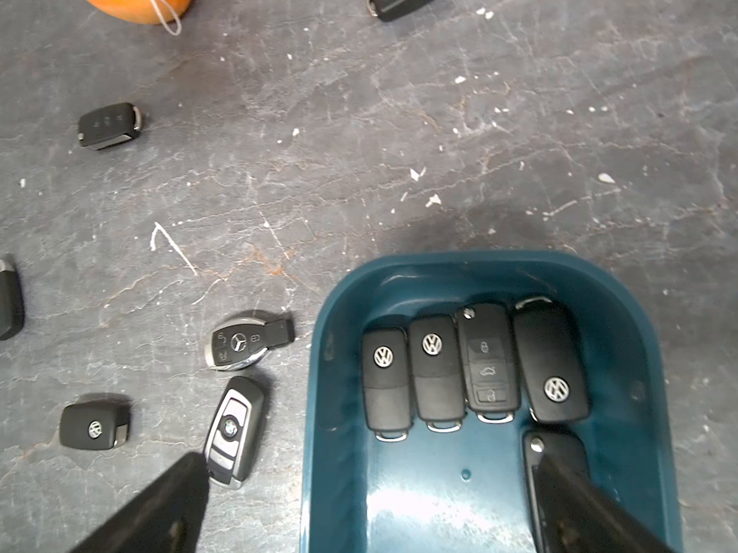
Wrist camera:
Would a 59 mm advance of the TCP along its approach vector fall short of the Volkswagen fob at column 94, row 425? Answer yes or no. Yes
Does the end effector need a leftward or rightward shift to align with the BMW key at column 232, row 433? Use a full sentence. Relative to the gripper, the BMW key at column 232, row 433 is on the left.
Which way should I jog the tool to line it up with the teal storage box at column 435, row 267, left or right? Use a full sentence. To bring the tool in line with the teal storage box at column 435, row 267, nudge it right.
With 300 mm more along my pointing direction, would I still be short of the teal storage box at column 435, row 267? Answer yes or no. No
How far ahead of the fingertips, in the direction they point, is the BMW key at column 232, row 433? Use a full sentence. The gripper's remaining advance to be level with the BMW key at column 232, row 433 is 109 mm.
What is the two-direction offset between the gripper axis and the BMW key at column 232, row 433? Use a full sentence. In the end effector's frame, pointing the fingers straight at the BMW key at column 232, row 433 calls for a shift of 106 mm to the left and 118 mm down.
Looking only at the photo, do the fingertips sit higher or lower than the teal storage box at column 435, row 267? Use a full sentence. In the photo, the fingertips appear lower than the teal storage box at column 435, row 267.
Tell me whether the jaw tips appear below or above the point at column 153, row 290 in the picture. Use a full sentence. In the picture, the jaw tips are below the point at column 153, row 290.
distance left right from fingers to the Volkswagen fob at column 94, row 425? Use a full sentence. Measured left/right from the fingertips, the Volkswagen fob at column 94, row 425 sits 237 mm to the left.
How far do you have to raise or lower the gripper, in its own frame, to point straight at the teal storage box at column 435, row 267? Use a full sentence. Aligning the fingers with the teal storage box at column 435, row 267, as seen in the wrist camera, takes a vertical move of 9 mm up.
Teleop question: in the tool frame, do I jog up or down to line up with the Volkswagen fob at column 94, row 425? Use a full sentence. In the end effector's frame, pointing straight at the Volkswagen fob at column 94, row 425 requires the gripper to move down.
